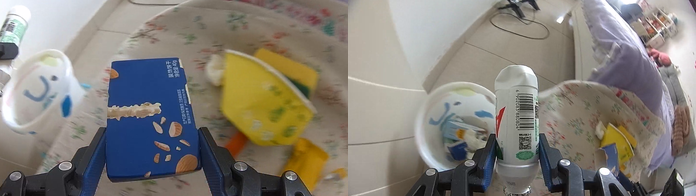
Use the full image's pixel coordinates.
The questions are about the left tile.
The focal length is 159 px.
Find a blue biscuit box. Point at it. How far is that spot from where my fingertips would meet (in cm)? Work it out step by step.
Where the fingertips would meet: at (154, 124), depth ≈ 12.9 cm
Blue biscuit box: at (149, 120), depth ≈ 10.8 cm
Forward = object depth - fingertip depth = 10.8 - 12.9 = -2.1 cm
Right of the fingertips ≈ -0.4 cm
Down from the fingertips ≈ -0.9 cm
Total distance = √(forward² + right² + down²) = √((-2.1)² + (-0.4)² + (-0.9)²) = 2.3 cm
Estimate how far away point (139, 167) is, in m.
0.091
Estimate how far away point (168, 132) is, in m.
0.104
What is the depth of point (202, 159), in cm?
9.3
